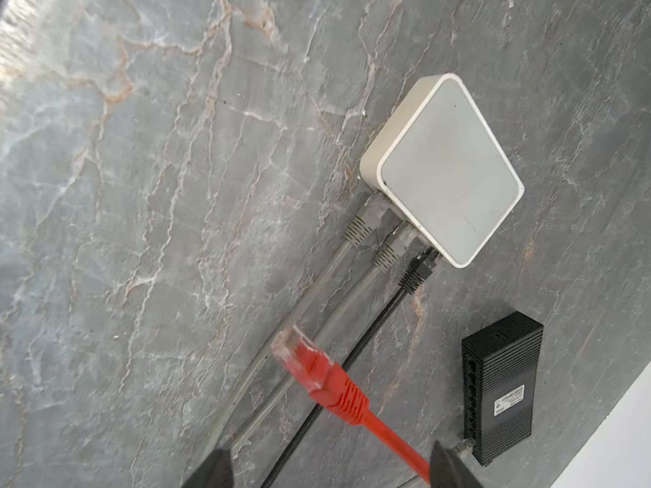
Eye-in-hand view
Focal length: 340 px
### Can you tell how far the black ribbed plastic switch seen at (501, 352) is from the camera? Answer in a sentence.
I'd say 28.6 cm.

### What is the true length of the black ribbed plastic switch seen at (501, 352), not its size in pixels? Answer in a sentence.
It comes to about 14.9 cm.

